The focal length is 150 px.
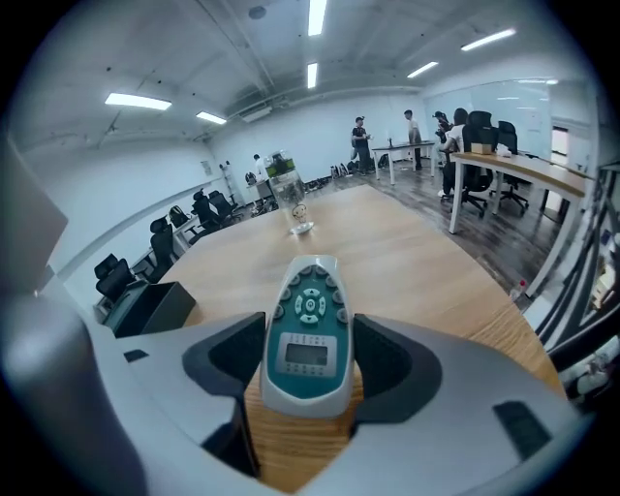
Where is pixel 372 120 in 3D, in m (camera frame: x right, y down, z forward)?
(2.077, -4.236, 3.855)

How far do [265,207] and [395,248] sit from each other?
3845mm

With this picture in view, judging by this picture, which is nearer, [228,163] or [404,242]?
[404,242]

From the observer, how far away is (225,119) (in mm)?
2915

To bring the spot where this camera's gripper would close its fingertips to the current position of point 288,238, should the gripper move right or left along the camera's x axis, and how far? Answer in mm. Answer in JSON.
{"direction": "left", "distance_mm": 47}

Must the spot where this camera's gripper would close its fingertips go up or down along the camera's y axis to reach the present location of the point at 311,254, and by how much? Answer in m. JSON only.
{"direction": "up", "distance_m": 0.038}

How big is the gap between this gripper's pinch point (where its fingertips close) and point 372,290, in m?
0.103

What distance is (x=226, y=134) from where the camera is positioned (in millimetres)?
4075

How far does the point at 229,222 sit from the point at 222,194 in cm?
102.6

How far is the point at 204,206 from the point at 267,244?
8.793ft

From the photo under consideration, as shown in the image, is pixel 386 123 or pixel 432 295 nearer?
pixel 432 295

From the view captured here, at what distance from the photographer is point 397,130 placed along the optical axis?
3.889 metres

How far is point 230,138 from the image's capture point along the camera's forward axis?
13.646ft

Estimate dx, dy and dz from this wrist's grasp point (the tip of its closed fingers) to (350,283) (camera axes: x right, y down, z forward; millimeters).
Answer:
(59, -3, 81)

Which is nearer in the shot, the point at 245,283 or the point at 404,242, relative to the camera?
the point at 404,242

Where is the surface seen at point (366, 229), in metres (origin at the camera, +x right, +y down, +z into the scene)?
(0.111, -0.033, 0.280)

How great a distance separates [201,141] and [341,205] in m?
6.229

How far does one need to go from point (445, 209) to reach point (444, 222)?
1.188 ft

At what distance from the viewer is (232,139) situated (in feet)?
13.778

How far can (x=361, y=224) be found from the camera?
11.84 inches

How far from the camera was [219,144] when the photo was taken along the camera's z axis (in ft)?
13.900

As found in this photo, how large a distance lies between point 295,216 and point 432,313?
11.42 inches

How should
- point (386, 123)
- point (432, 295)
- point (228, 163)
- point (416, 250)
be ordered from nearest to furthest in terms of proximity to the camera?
point (432, 295) → point (416, 250) → point (386, 123) → point (228, 163)

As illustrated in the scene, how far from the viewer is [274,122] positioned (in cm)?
400.7

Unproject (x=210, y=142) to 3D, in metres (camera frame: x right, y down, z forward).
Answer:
(-3.713, -3.823, 4.156)

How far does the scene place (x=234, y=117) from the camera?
3.581 meters

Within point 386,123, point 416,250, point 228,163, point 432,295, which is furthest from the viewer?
point 228,163
